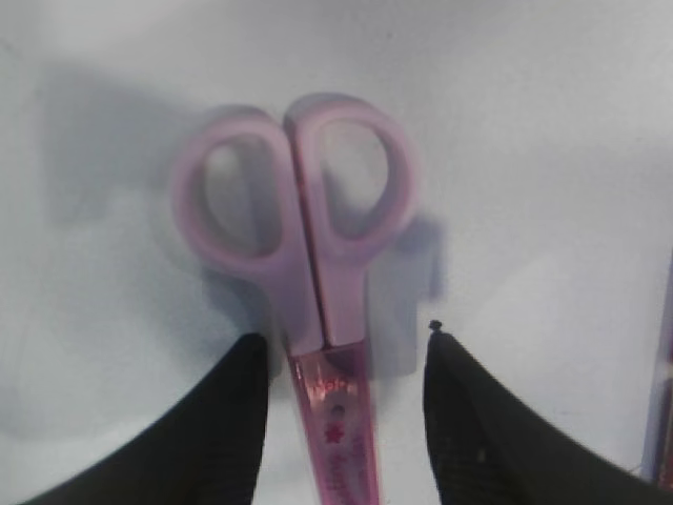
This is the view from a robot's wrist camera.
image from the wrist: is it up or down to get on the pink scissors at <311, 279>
up
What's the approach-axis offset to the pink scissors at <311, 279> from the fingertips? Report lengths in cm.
0.6 cm
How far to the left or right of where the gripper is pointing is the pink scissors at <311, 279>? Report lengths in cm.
0.8 cm left
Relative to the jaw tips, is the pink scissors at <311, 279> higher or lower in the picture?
higher
